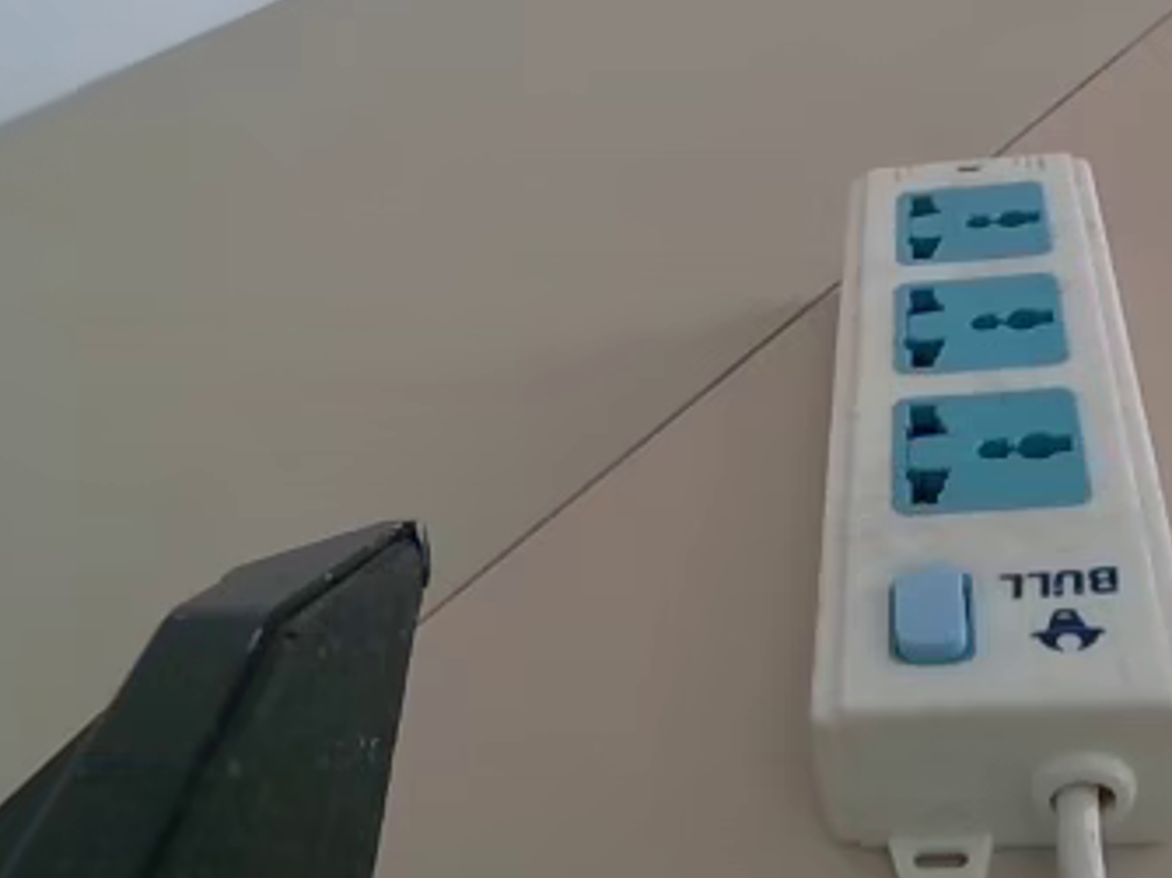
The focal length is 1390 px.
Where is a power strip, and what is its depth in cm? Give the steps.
Position in the image: (1002, 487)
Edges: (828, 539), (1163, 511)
Span in the image = √((1163 − 828)² + (539 − 511)²) = 336 px
Physical span ≈ 5.3 cm
Distance from the camera = focal length × physical span ÷ span in the image = 1390 × 5.3 ÷ 336 = 21.9 cm
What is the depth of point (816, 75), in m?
0.458
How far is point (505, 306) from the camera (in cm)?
36.7
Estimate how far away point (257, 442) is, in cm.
33.3
